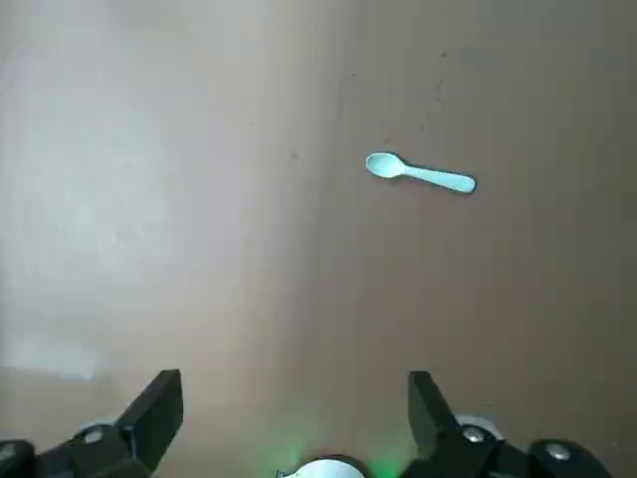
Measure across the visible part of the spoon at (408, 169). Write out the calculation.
True size ≈ 15.7 cm
Opposite edges: (366, 161), (474, 182)
Size in the image = √((474 - 366)² + (182 - 161)²) = 110 px
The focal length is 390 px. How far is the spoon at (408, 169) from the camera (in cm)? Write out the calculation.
Distance = focal length · true size / size in the image = 390 · 15.7 / 110 = 55.7 cm
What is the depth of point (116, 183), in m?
0.580
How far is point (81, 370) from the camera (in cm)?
66.6
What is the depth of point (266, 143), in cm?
55.2
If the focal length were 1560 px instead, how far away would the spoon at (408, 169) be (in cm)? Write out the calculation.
Distance = focal length · true size / size in the image = 1560 · 15.7 / 110 = 222.7 cm
